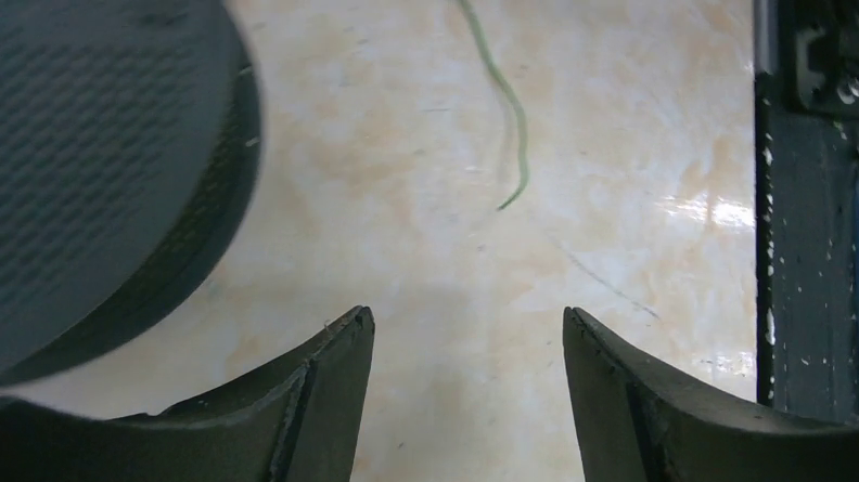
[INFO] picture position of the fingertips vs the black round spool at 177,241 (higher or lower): Lower
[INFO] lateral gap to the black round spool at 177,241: Left 8.2 cm
